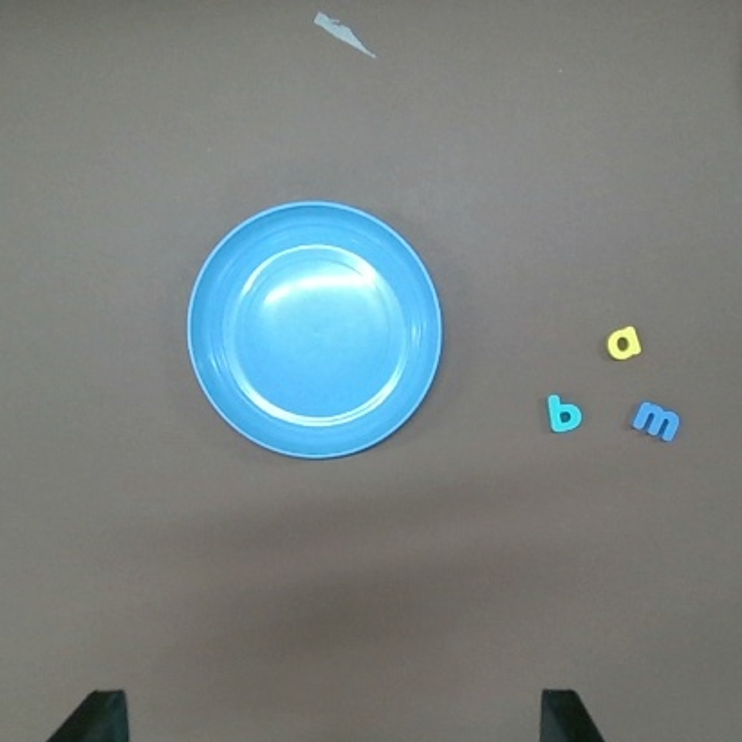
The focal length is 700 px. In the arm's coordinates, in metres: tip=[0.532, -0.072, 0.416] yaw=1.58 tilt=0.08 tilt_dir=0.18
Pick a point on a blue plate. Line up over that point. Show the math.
Blue plate: pixel (313, 320)
Where the gripper would land: (361, 432)
Error right in the image ≈ -0.036 m
Error up in the image ≈ 0.089 m
Image right, in the arm's axes = (cos(yaw), sin(yaw)) = (cos(1.58), sin(1.58)) = (-0.009, 1.000)
Image up, in the arm's axes = (-sin(yaw), cos(yaw)) = (-1.000, -0.009)
Move = error right × image right + error up × image up = -0.036 × (-0.009, 1.000) + 0.089 × (-1.000, -0.009) = (-0.089, -0.037) m
Target = tip + move = (0.532, -0.072) + (-0.089, -0.037) = (0.443, -0.109) m
Length of the move = √((-0.089)² + (-0.037)²) = 0.096 m
Lined up already (within 0.02 m)? 0.096 ≥ 0.02, so no
